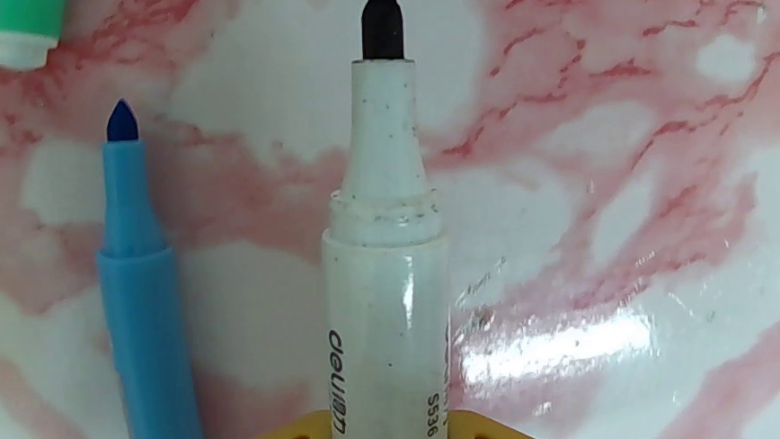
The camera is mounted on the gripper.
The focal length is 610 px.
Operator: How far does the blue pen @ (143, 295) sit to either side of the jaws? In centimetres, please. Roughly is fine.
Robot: left: 4
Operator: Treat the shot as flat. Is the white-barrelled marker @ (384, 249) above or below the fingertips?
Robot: above
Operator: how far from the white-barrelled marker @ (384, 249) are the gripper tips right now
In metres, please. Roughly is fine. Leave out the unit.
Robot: 0.05
